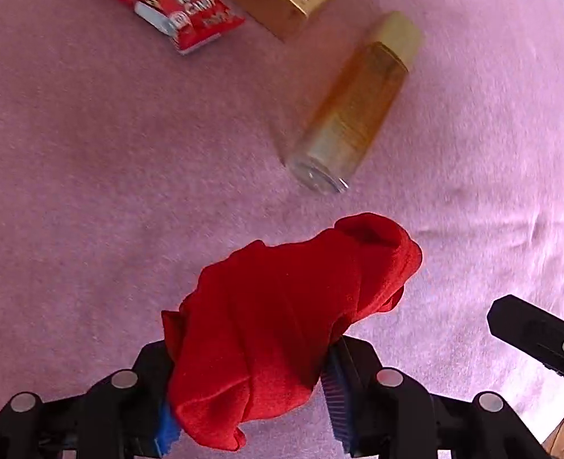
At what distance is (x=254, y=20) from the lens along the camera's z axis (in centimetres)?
16.8

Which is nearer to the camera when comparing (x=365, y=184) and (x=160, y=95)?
(x=160, y=95)

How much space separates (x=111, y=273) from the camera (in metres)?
0.15

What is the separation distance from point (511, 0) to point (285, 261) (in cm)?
38.5

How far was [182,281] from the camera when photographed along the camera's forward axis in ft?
0.53

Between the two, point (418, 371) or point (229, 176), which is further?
point (418, 371)

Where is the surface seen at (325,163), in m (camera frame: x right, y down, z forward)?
(0.023, -0.034, 0.176)

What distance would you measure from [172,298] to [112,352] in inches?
1.66

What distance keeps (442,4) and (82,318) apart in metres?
0.32

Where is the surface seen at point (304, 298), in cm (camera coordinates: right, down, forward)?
(0.6, 1.7, 8.5)

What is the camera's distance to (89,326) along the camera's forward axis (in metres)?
0.15

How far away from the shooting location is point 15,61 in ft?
0.41

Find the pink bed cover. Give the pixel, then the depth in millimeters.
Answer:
(28, 189), 134 millimeters

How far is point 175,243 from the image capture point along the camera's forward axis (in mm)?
160

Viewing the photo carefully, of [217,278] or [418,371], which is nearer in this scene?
[217,278]

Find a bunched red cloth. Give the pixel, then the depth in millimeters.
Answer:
[289, 319], 82 millimeters

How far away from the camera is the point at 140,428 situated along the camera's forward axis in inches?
2.32

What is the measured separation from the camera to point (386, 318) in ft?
0.66

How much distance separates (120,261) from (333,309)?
11.0 cm
